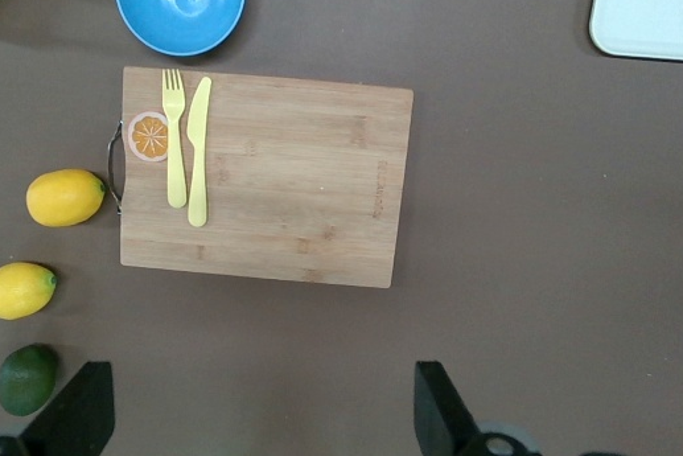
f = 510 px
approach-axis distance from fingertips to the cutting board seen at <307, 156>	0.43 m
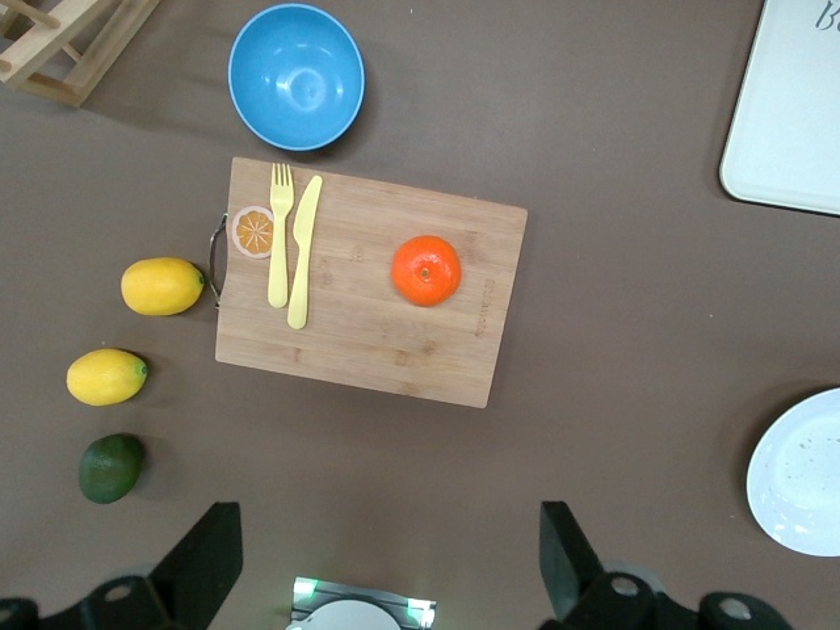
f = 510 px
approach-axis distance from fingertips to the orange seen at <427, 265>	0.37 m
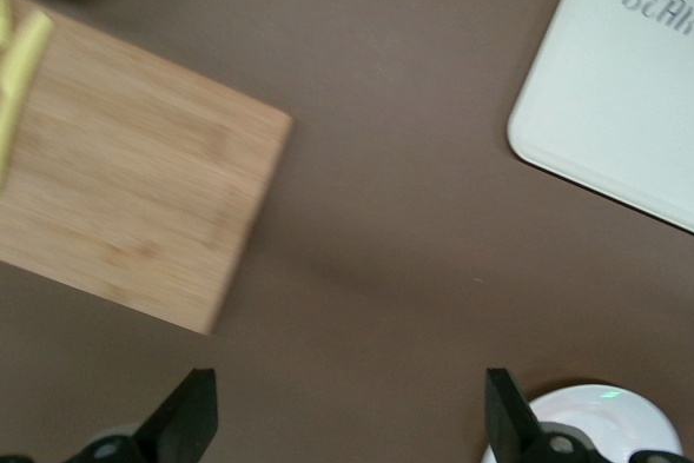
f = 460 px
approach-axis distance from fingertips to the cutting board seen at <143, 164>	0.27 m
